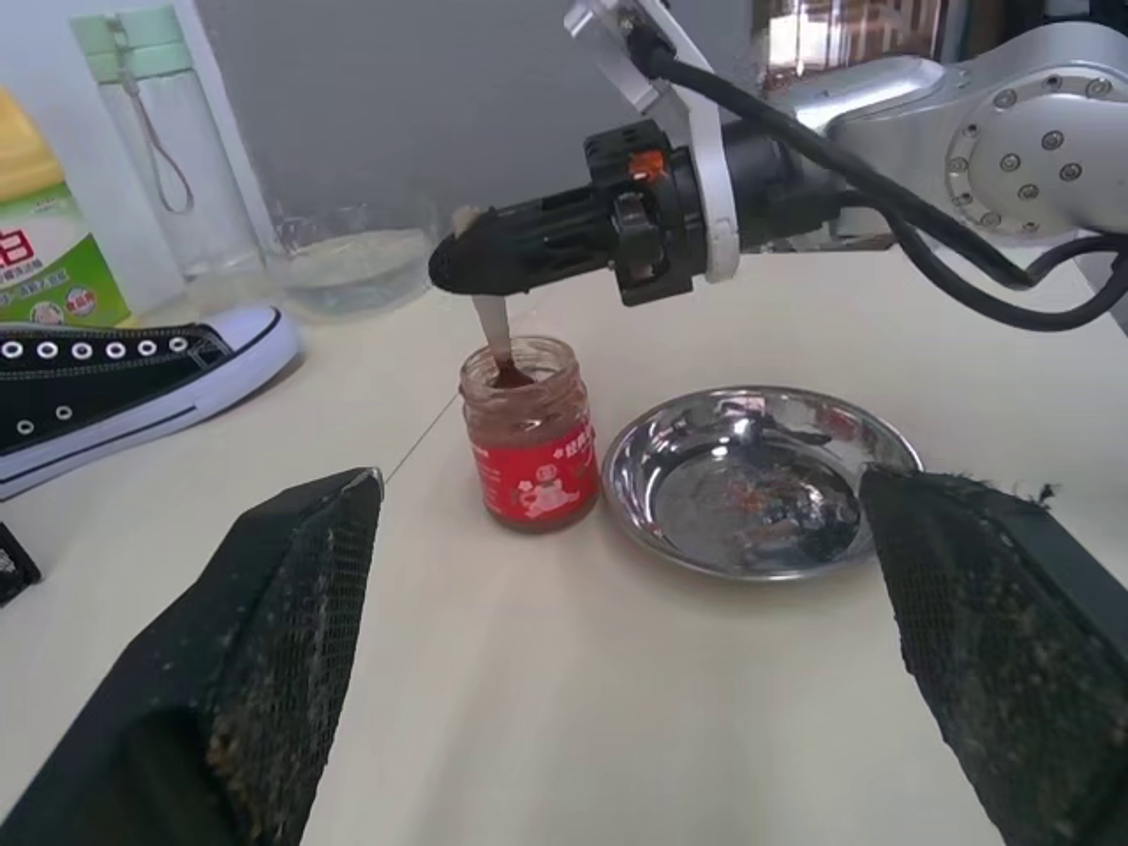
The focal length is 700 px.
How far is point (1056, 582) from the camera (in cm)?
6.3
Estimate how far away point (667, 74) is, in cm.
22.3
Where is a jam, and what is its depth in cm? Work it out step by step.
Location: (529, 434)
Endpoints: (513, 349), (554, 529)
Size in pixels = sqrt((554 - 513)^2 + (529 - 349)^2) = 185 px
True size ≈ 8.6 cm
Distance from the camera = focal length * true size / size in pixels = 700 * 8.6 / 185 = 32.5 cm
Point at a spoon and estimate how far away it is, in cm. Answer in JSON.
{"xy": [494, 330], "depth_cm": 30.3}
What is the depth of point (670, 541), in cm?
30.5
